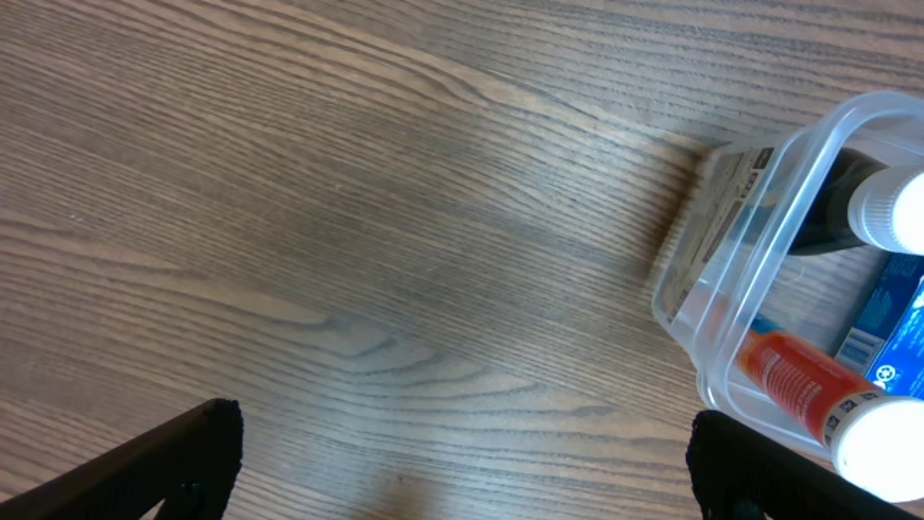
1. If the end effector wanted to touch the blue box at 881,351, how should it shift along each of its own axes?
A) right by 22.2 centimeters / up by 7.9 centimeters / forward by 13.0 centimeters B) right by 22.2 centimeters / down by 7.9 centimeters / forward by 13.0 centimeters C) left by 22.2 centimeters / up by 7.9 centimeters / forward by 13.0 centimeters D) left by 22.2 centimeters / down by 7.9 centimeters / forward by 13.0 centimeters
B)
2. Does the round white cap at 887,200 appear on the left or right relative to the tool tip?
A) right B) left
A)
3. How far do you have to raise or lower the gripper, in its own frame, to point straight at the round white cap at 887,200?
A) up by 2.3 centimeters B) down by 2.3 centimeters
A)
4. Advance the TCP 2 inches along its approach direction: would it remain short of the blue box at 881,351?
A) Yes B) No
A)
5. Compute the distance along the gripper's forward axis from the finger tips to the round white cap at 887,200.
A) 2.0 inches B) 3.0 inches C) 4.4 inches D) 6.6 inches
B)
